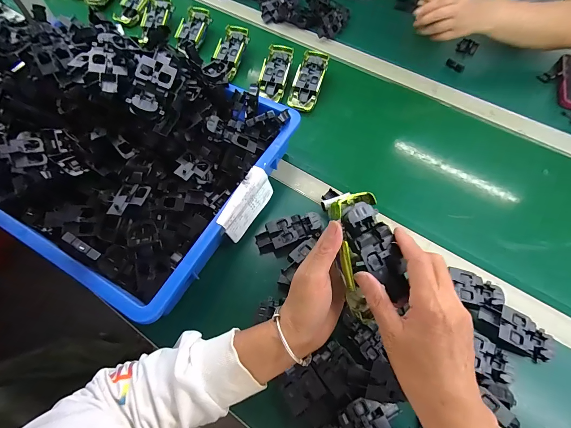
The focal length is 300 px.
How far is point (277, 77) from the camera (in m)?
0.595
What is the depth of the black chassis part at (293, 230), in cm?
44.2
